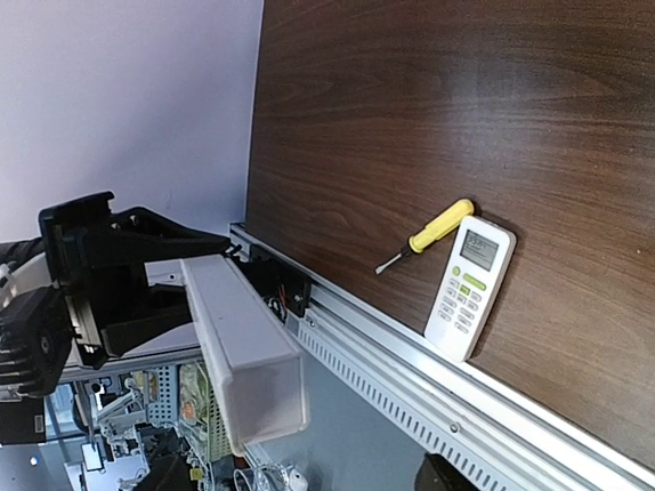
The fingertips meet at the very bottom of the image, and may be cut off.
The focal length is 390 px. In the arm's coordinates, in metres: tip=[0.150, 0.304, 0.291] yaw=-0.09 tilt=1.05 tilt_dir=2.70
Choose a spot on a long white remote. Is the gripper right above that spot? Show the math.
Long white remote: pixel (482, 251)
Spot straight below the gripper: (607, 315)
Error right in the picture: about -0.117 m
Error up in the picture: about 0.043 m
Picture right, in the arm's axes = (cos(yaw), sin(yaw)) = (cos(-0.09), sin(-0.09)) = (0.996, -0.090)
Picture up, in the arm's axes = (-sin(yaw), cos(yaw)) = (0.090, 0.996)
Move = error right * picture right + error up * picture up = -0.117 * (0.996, -0.090) + 0.043 * (0.090, 0.996) = (-0.113, 0.053) m
Target = tip + move = (0.150, 0.304) + (-0.113, 0.053) = (0.037, 0.357) m
Distance to move = sqrt((-0.113)^2 + 0.053^2) = 0.125 m
Lined up (within 0.02 m)? 0.125 >= 0.02, so no
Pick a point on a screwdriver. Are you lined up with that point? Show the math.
Screwdriver: pixel (449, 219)
Spot straight below the gripper: (607, 315)
Error right in the picture: about -0.155 m
Error up in the picture: about 0.071 m
Picture right, in the arm's axes = (cos(yaw), sin(yaw)) = (cos(-0.09), sin(-0.09)) = (0.996, -0.090)
Picture up, in the arm's axes = (-sin(yaw), cos(yaw)) = (0.090, 0.996)
Move = error right * picture right + error up * picture up = -0.155 * (0.996, -0.090) + 0.071 * (0.090, 0.996) = (-0.148, 0.085) m
Target = tip + move = (0.150, 0.304) + (-0.148, 0.085) = (0.002, 0.389) m
Distance to move = sqrt((-0.148)^2 + 0.085^2) = 0.171 m
Lined up (within 0.02 m)? 0.171 >= 0.02, so no
